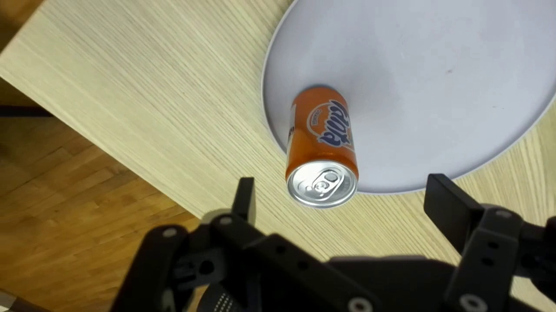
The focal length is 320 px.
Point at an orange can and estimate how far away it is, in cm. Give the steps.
Pixel: (321, 169)
Edge pixels: (288, 147), (353, 147)
Size in the image = 353 - 288 = 65 px
Real size ≈ 5.1 cm
Depth = focal length × real size / size in the image = 320 × 5.1 / 65 = 25.1 cm
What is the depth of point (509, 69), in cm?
28.3
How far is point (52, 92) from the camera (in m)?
0.322
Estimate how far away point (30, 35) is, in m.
0.284
